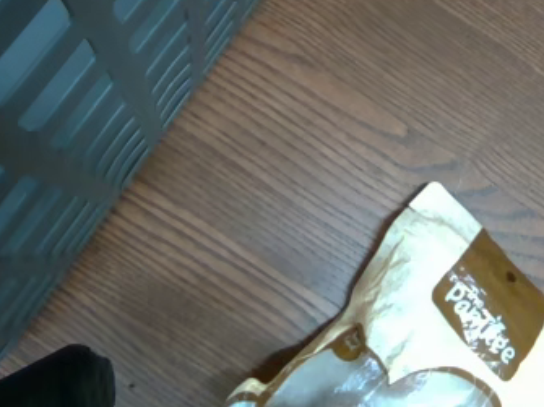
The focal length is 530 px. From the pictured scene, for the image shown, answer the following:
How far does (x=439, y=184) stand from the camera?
1.078 feet

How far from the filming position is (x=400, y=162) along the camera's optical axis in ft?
1.085

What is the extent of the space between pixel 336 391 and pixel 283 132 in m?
0.156

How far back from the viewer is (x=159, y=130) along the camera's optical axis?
0.872 feet

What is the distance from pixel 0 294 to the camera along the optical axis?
7.99 inches

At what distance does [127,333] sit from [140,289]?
2.5cm

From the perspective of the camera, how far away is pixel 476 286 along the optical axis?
0.297m

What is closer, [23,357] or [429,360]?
[429,360]

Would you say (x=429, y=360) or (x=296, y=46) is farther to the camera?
(x=296, y=46)

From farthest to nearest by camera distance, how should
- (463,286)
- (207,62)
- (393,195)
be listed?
(393,195) → (463,286) → (207,62)

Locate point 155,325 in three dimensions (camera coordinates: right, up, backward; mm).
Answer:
(-65, -69, -315)

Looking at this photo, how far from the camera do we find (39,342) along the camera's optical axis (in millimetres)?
313

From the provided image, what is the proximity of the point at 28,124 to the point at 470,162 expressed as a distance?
27.0cm

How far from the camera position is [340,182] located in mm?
328

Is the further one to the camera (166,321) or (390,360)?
(166,321)

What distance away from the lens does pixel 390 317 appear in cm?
28.5

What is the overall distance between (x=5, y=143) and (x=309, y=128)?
0.217 m

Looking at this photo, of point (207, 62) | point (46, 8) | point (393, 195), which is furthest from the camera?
point (393, 195)

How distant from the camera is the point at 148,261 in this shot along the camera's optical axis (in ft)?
1.048

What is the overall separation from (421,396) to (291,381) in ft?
0.234

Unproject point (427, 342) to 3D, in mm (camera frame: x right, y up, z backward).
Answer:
(86, -77, -283)

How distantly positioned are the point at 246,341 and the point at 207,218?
2.98 inches

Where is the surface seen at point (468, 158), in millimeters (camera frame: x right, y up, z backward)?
(129, 30, -332)
